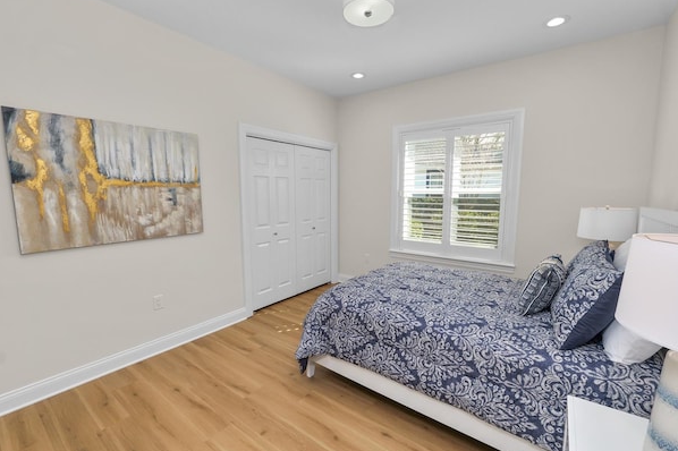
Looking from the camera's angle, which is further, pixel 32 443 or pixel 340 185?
pixel 340 185

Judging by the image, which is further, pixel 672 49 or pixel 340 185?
pixel 340 185

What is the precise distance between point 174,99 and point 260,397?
2.45m

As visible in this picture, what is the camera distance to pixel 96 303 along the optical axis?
2269 mm

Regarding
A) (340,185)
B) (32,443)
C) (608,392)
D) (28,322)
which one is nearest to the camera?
(608,392)

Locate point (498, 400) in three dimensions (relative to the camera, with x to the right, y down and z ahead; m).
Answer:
(0.77, 0.84, 1.44)

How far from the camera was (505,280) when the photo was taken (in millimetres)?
2531

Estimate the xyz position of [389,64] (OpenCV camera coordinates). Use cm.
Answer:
(52, -164, 310)

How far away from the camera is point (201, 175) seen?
2.80m

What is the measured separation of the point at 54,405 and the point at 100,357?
36 cm

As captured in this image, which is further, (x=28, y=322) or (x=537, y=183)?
(x=537, y=183)

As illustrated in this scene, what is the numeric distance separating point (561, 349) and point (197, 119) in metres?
3.09

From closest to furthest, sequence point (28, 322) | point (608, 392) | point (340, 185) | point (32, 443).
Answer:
point (608, 392) < point (32, 443) < point (28, 322) < point (340, 185)

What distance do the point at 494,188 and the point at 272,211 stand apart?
2.46m

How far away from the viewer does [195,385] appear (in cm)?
216

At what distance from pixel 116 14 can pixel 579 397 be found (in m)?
3.60

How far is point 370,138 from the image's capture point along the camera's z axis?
4024 mm

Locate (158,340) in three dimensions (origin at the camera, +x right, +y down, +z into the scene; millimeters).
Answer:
(-1548, 987, 2609)

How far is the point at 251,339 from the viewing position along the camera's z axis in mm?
2834

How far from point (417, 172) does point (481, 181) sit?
0.74m

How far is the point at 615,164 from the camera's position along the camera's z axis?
2.62 meters

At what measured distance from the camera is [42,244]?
1.98 m

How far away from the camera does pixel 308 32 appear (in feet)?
8.25
